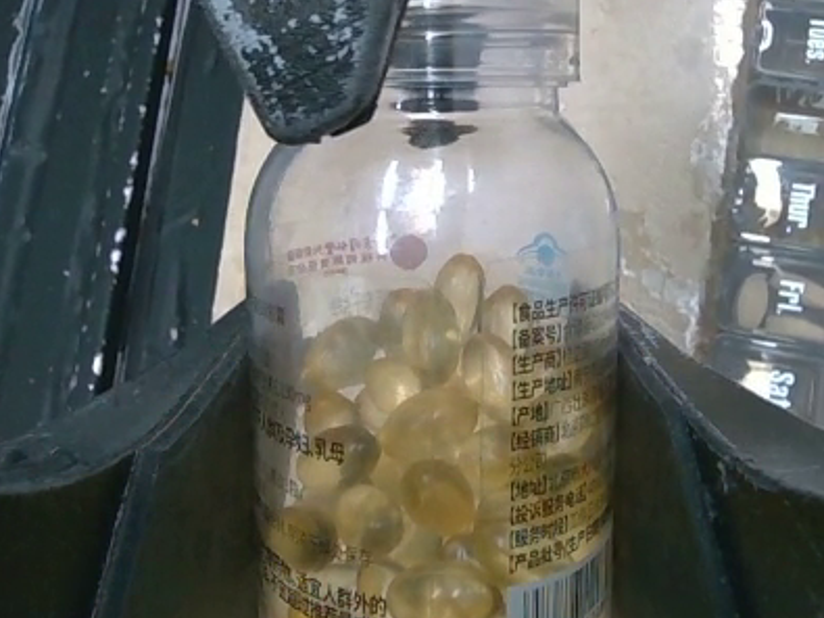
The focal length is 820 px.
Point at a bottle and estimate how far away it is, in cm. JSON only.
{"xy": [434, 247], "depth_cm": 9.4}
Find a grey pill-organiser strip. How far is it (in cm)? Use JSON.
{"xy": [795, 205], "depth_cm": 25.5}
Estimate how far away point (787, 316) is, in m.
0.250
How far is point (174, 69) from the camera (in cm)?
33.9
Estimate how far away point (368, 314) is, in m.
0.095
